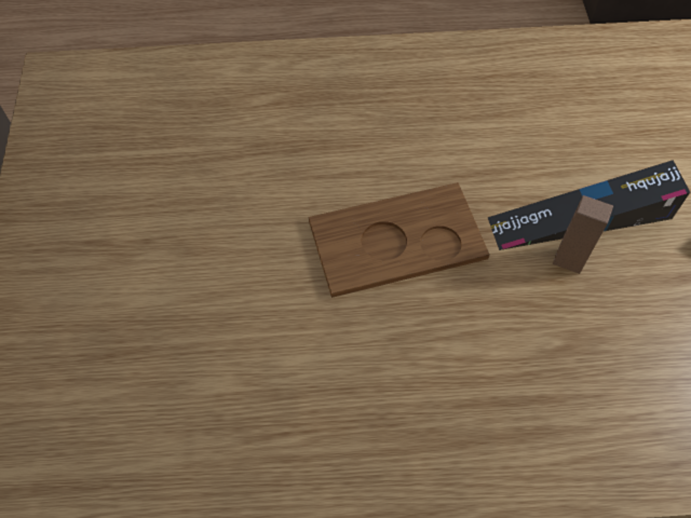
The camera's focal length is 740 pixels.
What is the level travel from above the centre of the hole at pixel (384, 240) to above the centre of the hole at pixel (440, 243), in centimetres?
5.9 cm
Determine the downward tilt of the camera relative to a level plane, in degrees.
60 deg
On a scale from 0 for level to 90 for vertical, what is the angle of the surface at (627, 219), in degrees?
90 deg
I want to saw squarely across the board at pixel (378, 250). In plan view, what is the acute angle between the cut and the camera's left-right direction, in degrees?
75 deg
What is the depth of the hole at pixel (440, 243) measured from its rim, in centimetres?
0.5 cm
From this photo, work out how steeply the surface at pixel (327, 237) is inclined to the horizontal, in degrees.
0 deg
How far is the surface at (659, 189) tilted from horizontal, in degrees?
14 deg
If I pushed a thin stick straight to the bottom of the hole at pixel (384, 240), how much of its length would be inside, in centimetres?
0.6 cm
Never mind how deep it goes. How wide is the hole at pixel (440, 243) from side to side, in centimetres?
4.3 cm
